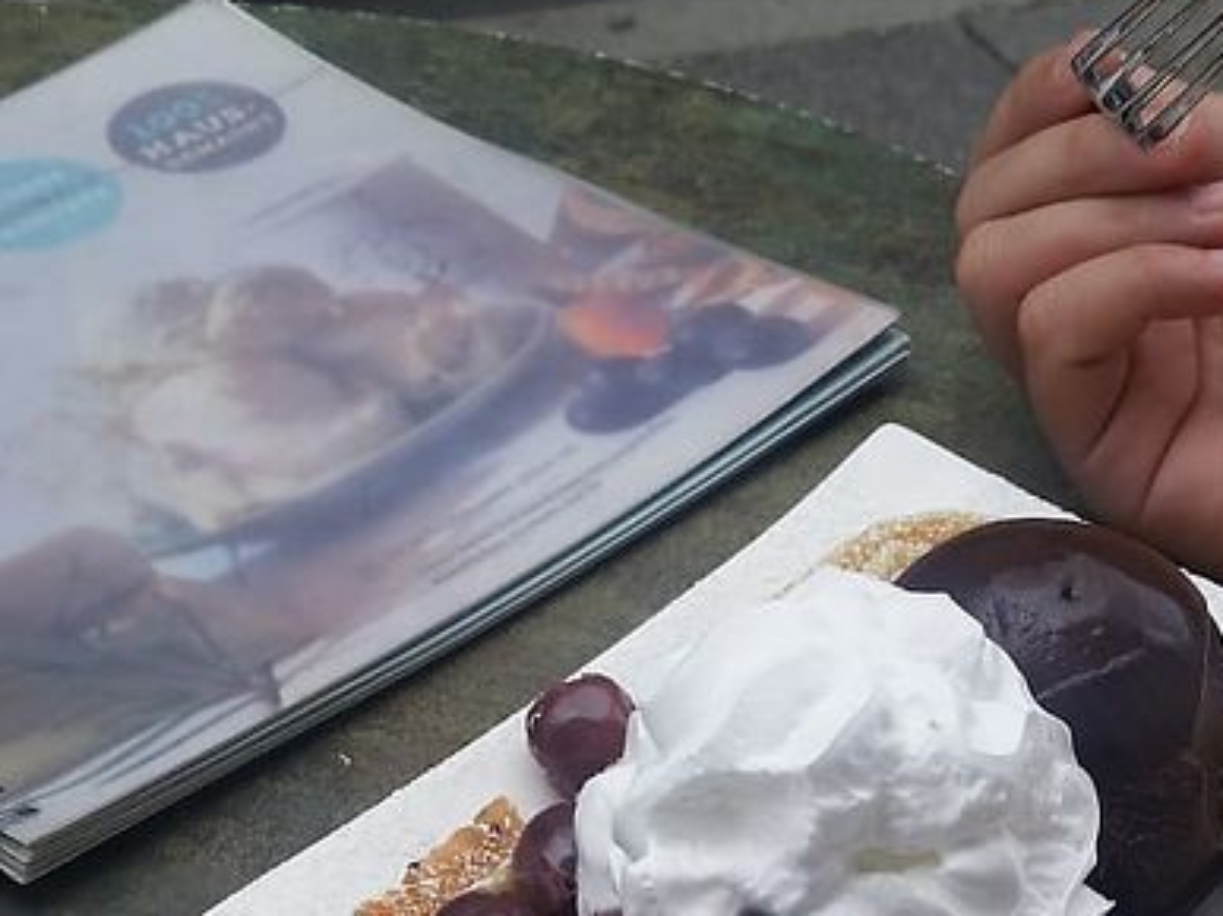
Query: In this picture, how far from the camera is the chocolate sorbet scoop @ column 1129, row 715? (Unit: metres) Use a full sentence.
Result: Along the camera's viewing axis, the chocolate sorbet scoop @ column 1129, row 715 is 0.468 metres out.
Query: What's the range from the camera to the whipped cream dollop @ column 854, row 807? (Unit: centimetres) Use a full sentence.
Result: In camera coordinates, the whipped cream dollop @ column 854, row 807 has a depth of 44.2 centimetres.
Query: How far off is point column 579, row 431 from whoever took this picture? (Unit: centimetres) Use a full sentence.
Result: Relative to the camera, point column 579, row 431 sits at a depth of 57.5 centimetres.
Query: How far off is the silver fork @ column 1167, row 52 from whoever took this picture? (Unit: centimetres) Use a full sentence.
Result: Measured from the camera, the silver fork @ column 1167, row 52 is 55.4 centimetres away.
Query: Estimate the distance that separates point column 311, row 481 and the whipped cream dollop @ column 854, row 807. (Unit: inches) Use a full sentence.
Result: As the crow flies, point column 311, row 481 to the whipped cream dollop @ column 854, row 807 is 6.1 inches.
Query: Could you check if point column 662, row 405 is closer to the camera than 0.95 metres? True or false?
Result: true
